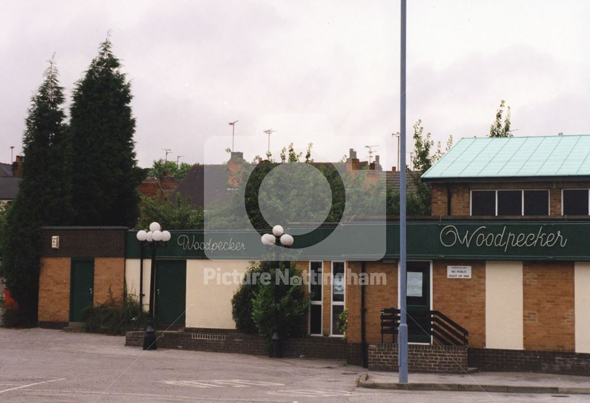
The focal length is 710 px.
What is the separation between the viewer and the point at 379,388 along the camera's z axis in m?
17.0

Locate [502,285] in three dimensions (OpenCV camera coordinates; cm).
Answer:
(594, 240, 2027)

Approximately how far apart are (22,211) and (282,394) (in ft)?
62.7

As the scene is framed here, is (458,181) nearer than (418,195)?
Yes

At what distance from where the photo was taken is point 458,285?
20.6 meters

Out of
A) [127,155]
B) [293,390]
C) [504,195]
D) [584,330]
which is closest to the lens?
[293,390]

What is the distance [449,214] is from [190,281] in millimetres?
10351

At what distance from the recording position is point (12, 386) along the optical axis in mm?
15047

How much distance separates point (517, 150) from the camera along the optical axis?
96.3ft

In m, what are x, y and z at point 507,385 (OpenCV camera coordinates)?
(5.06, 4.38, 16.89)

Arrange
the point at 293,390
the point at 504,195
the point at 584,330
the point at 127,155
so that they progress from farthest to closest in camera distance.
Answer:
the point at 127,155 → the point at 504,195 → the point at 584,330 → the point at 293,390

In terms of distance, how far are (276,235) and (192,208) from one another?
2518 cm

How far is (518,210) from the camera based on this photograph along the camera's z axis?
2647cm

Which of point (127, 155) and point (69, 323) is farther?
point (127, 155)

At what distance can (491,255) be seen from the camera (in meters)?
20.2

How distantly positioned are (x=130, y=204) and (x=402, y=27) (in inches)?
1015

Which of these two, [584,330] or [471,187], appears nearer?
[584,330]

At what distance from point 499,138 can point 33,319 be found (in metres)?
21.8

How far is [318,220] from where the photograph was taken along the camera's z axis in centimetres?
3938

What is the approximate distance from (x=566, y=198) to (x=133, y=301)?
1701cm

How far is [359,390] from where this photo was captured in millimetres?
16531

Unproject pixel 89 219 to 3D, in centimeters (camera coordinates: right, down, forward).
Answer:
(-1107, 97, 3831)

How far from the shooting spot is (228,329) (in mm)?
26469
